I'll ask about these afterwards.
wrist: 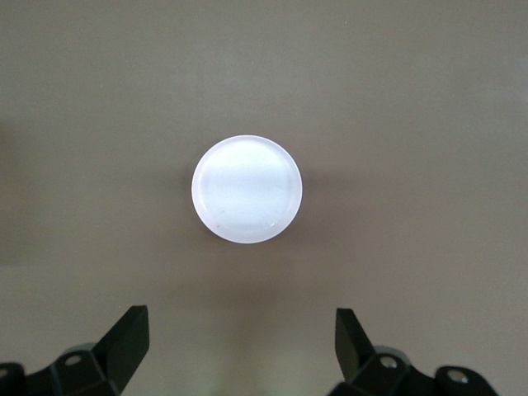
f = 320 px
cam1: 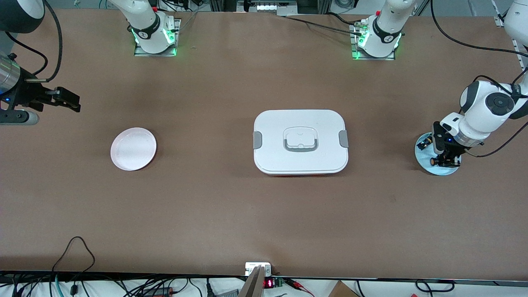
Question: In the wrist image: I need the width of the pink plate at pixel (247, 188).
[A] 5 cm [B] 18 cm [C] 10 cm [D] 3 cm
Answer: B

